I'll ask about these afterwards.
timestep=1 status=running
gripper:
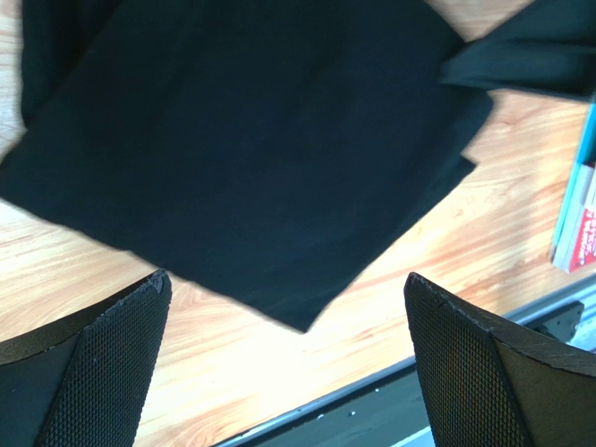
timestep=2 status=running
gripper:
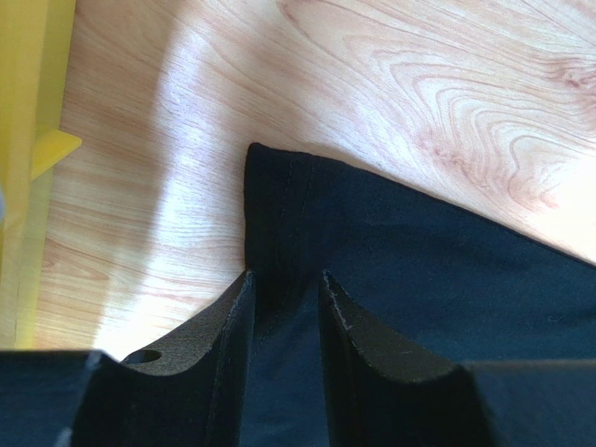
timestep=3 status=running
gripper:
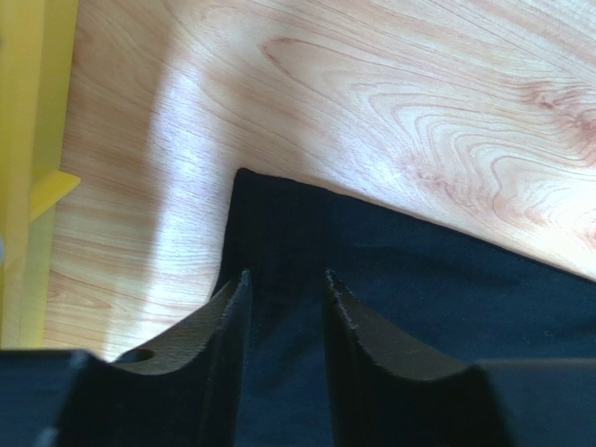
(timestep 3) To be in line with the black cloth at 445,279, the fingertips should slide 0.06 meters to the right.
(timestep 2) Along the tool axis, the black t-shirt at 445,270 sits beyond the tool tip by 0.01 meters.
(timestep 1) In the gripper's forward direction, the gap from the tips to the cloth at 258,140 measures 0.12 meters.
